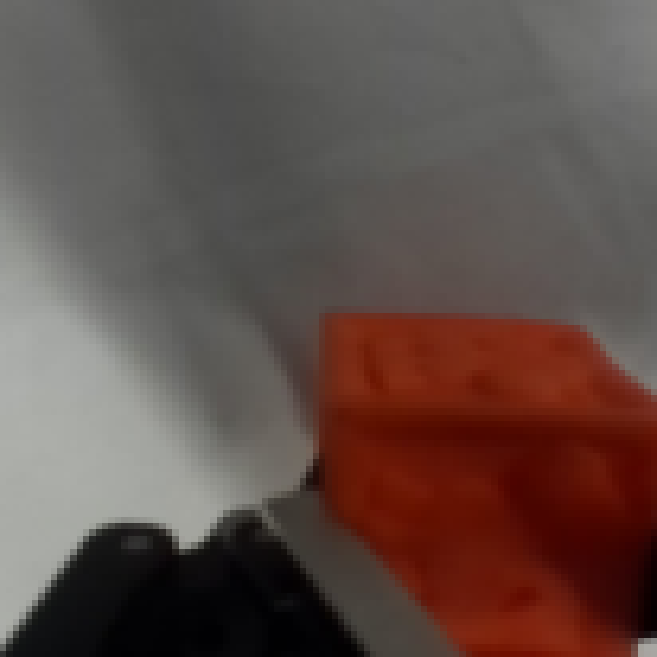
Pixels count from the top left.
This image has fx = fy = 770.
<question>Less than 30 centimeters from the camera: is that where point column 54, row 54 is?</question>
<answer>Yes.</answer>
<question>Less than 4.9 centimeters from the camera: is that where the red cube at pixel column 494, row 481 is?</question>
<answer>No.</answer>
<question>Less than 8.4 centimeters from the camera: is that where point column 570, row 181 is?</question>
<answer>No.</answer>
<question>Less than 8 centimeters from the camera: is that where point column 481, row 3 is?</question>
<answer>No.</answer>
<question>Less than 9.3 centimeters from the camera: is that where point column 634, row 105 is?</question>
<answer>No.</answer>
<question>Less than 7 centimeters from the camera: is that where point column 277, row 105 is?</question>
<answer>No.</answer>
